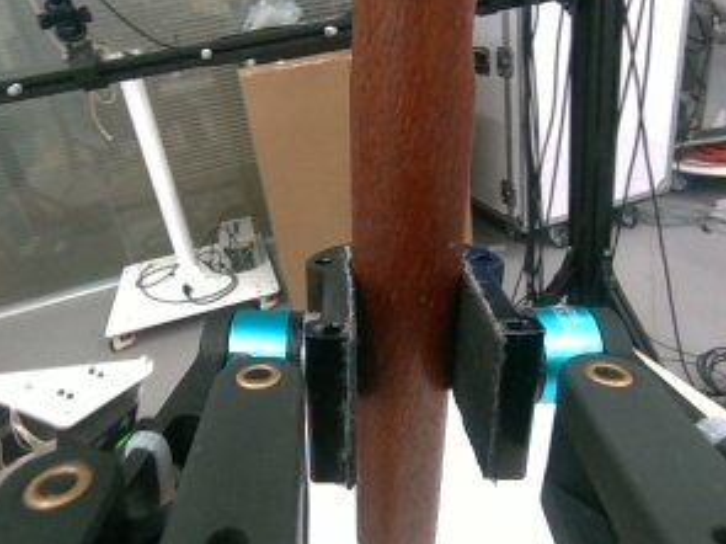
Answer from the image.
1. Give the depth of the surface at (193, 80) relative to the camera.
around 96 in
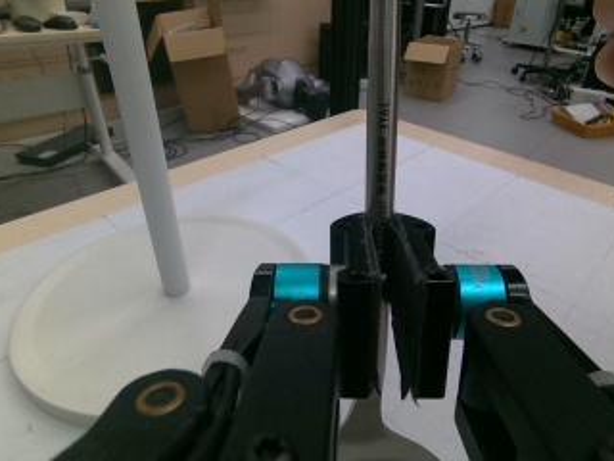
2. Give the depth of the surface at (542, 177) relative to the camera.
around 21 in
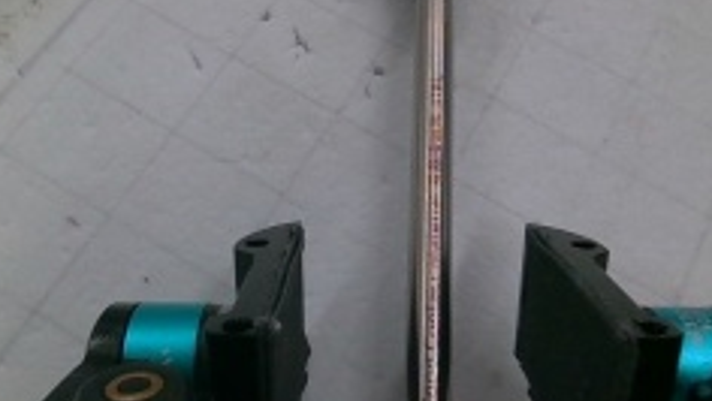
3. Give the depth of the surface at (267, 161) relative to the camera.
around 5 in
